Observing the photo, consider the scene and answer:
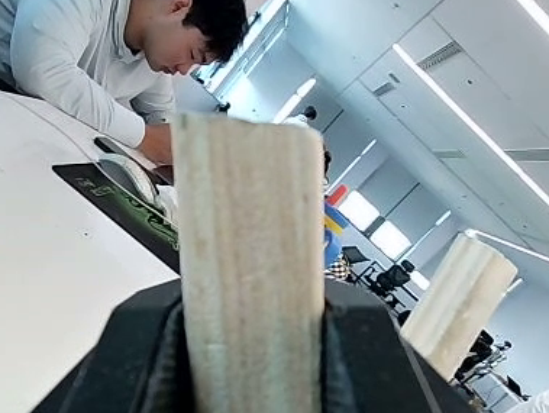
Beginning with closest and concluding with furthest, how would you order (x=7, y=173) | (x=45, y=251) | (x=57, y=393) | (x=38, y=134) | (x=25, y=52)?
(x=57, y=393) → (x=45, y=251) → (x=7, y=173) → (x=38, y=134) → (x=25, y=52)

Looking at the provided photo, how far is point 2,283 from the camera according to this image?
31.1 cm

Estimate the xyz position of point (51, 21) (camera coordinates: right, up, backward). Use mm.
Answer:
(-422, 347, -854)

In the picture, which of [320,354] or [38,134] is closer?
[320,354]

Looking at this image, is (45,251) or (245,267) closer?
(245,267)

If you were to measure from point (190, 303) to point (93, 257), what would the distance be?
424mm

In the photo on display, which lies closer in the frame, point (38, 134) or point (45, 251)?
point (45, 251)

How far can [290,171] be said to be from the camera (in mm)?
71

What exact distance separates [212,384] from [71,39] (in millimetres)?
963

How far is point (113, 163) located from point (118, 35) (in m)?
0.489

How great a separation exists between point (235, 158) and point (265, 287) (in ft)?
0.069

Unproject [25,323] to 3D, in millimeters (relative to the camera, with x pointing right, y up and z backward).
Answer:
(-176, -83, -293)

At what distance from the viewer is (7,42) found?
37.78 inches

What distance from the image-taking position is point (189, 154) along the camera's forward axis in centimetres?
7.0

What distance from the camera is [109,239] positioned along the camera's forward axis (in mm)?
519

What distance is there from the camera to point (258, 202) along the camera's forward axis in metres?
0.070

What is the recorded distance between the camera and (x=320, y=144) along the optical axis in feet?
0.250

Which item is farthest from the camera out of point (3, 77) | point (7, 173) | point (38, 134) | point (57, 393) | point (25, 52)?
point (3, 77)

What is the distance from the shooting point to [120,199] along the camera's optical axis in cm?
67.2

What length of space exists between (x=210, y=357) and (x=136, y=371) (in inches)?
0.54

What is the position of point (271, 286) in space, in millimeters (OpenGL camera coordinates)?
(0, -13, -69)

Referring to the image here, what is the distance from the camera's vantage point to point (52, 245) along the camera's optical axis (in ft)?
1.343

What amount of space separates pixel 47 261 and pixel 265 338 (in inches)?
14.59
